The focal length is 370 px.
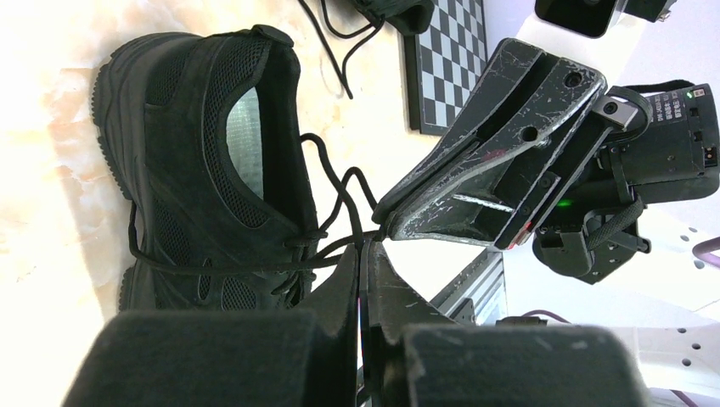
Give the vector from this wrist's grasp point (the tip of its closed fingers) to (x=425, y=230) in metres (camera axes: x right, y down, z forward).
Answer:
(0.029, -0.007, 0.027)

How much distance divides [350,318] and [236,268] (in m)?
0.132

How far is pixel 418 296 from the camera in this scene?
3.59 inches

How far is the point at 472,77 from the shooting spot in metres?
0.655

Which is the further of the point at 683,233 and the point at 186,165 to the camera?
the point at 683,233

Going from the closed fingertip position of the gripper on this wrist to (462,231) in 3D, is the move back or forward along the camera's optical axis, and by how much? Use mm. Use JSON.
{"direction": "forward", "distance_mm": 47}

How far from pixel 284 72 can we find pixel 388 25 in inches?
13.11

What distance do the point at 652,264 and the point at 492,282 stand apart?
51.0 cm

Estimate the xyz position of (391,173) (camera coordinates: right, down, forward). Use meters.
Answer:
(0.033, -0.039, 0.468)

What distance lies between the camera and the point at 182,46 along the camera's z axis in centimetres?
18.7

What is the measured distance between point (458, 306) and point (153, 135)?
549 millimetres

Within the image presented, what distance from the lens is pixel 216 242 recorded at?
186 mm

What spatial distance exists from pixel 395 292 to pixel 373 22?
0.363m

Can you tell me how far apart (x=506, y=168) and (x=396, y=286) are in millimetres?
125

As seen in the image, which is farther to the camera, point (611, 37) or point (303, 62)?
point (303, 62)

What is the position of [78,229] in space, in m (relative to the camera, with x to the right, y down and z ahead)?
(-0.161, 0.014, 0.203)

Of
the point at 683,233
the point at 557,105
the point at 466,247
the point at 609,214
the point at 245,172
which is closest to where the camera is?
the point at 557,105

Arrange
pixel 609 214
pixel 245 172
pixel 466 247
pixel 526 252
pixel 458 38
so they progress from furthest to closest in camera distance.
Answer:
pixel 526 252, pixel 466 247, pixel 458 38, pixel 609 214, pixel 245 172

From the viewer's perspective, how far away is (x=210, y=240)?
186 millimetres

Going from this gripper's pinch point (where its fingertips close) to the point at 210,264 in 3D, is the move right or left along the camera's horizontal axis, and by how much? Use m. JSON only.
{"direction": "left", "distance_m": 0.081}

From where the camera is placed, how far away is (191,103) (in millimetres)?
175

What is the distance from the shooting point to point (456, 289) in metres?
0.624

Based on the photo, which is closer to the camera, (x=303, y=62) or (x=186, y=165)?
(x=186, y=165)

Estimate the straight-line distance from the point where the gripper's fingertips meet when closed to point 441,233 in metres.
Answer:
0.050

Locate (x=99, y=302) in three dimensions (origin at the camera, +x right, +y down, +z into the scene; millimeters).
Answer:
(-155, 57, 211)

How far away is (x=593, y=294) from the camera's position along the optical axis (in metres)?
0.735

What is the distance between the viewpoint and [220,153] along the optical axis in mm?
179
